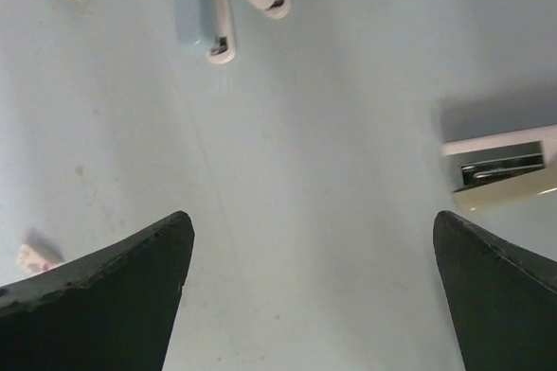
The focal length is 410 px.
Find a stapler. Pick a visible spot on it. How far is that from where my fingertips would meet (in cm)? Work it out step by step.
Where the fingertips would meet: pixel (311, 218), depth ≈ 14.9 cm
Stapler: pixel (526, 163), depth ≈ 26.5 cm
Ahead = object depth − fingertip depth = 26.5 − 14.9 = 11.6 cm
Right of the fingertips ≈ 14.0 cm
Down from the fingertips ≈ -2.2 cm
Total distance = √(ahead² + right² + down²) = √(11.6² + 14.0² + (-2.2)²) = 18.3 cm
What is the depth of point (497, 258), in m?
0.096
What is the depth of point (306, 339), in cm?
35.8
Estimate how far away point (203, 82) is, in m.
0.384
